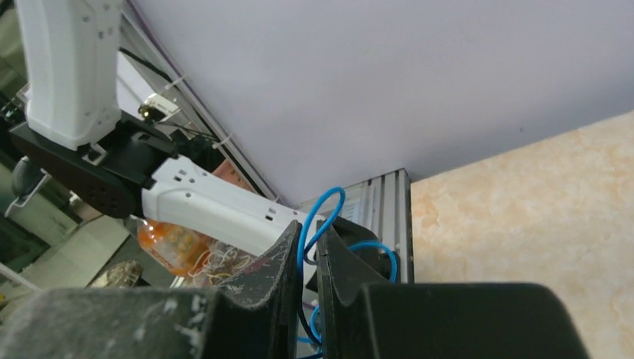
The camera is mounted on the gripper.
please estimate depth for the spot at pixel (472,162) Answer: 609 millimetres.
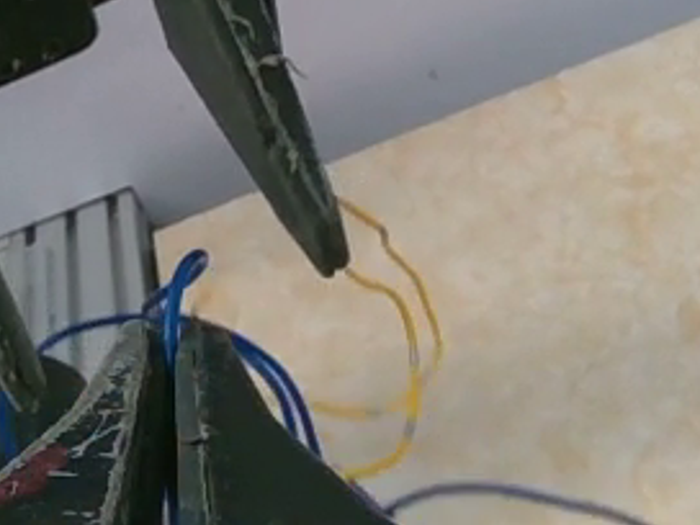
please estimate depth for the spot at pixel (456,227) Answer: 618 millimetres.
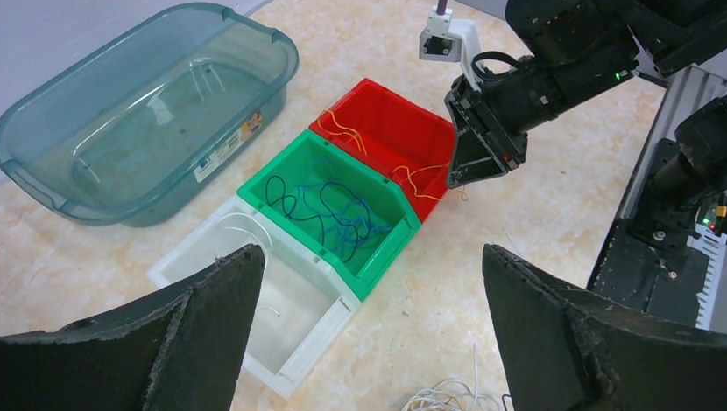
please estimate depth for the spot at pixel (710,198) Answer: 516 millimetres.
